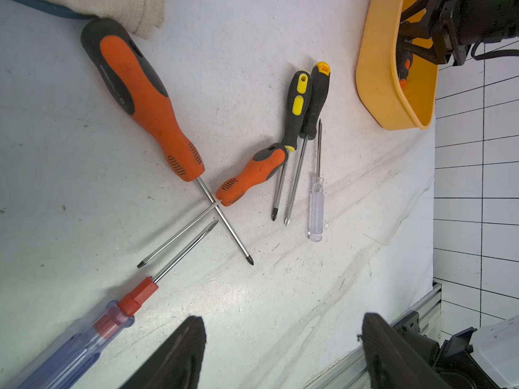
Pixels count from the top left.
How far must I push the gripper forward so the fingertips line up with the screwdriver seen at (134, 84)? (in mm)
approximately 85 millimetres

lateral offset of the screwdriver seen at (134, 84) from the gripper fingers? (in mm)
85 millimetres to the left

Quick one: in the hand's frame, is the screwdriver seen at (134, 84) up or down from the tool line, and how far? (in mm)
85 millimetres up

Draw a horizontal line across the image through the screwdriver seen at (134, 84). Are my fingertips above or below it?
below

